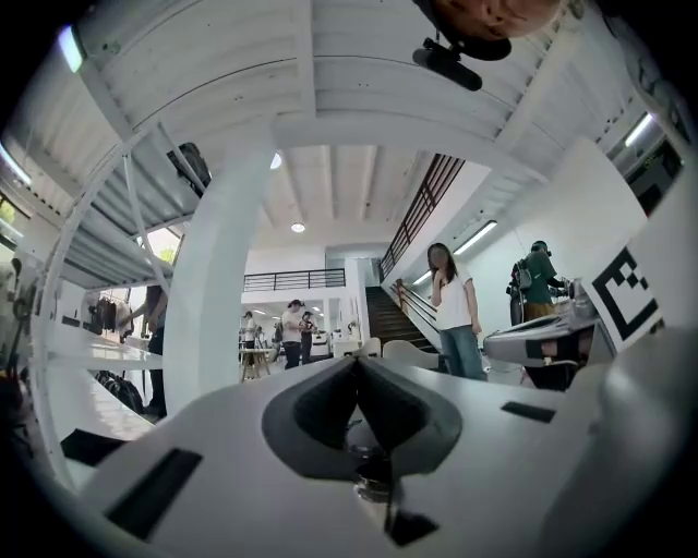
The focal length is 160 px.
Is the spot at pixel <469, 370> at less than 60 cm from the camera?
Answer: Nope.
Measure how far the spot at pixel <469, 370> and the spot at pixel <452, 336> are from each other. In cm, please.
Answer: 30.3 cm.
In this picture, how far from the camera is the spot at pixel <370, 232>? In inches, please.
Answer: 286.5 in.
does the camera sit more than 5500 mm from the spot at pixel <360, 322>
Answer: Nope.
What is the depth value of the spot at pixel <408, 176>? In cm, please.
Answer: 524.9 cm.
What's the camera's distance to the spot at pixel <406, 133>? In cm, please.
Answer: 111.6 cm.
